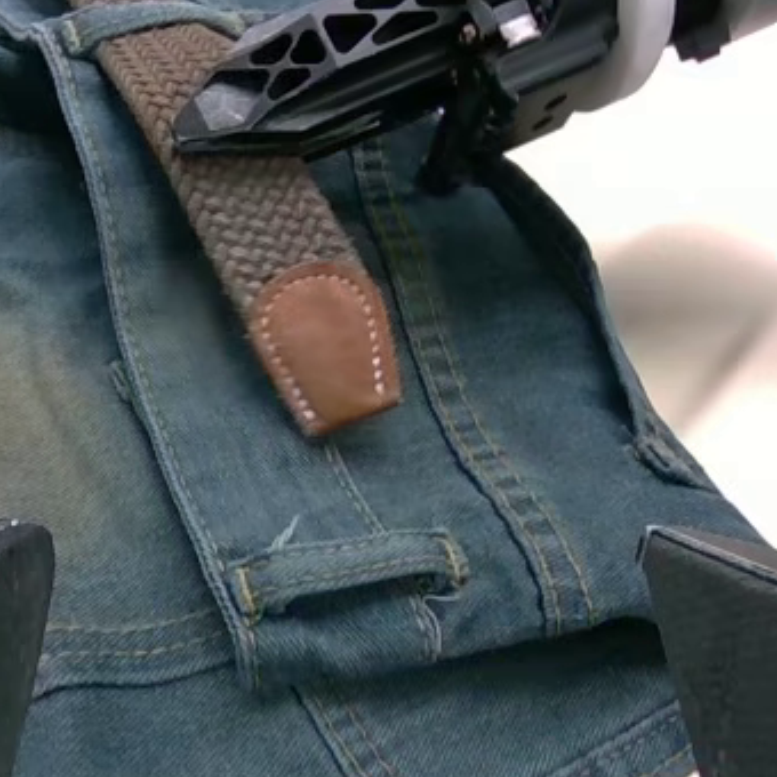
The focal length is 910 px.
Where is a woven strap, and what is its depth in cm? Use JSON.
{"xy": [295, 282], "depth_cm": 21.4}
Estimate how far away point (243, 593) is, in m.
0.186
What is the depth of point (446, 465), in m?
0.218
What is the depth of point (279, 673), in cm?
18.3
